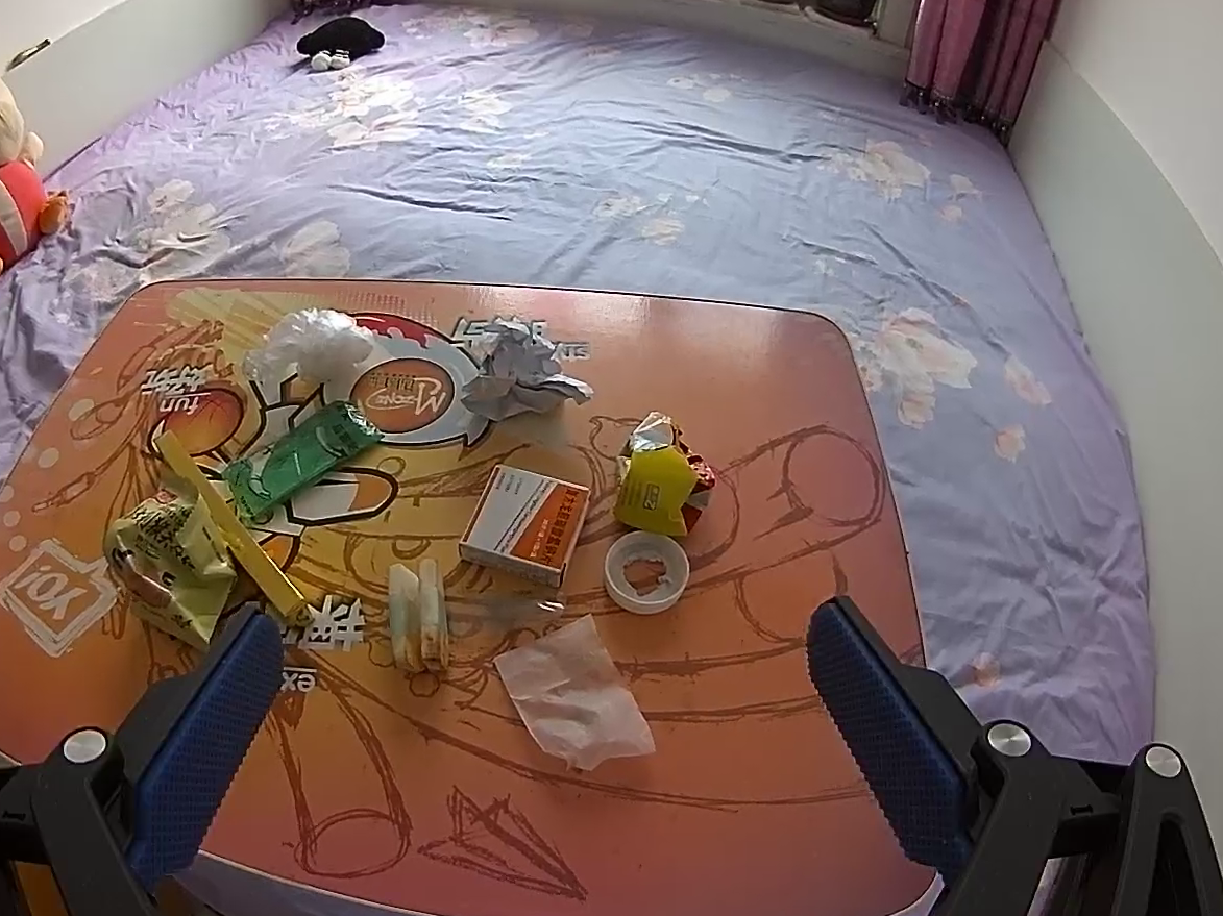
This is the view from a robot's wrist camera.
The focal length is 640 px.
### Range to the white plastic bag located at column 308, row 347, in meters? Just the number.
0.360

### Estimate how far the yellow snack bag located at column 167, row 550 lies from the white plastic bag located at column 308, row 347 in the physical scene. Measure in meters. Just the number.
0.148

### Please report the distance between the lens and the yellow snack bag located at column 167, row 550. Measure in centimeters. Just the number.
26.9

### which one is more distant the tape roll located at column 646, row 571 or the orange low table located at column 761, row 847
tape roll

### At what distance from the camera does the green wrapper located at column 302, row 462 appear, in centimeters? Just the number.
33.6

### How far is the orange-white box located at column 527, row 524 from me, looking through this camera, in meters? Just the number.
0.301

